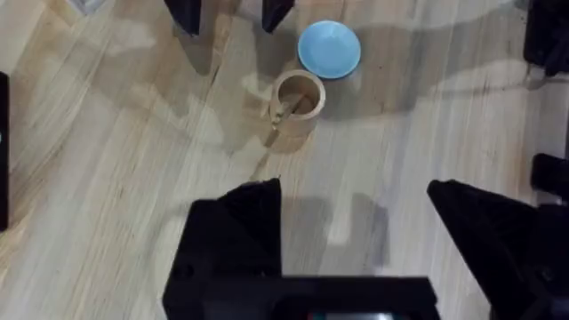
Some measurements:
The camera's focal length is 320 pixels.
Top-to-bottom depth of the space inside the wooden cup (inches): 2.0 inches
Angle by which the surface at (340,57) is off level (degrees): 7°
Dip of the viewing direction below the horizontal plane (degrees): 76°
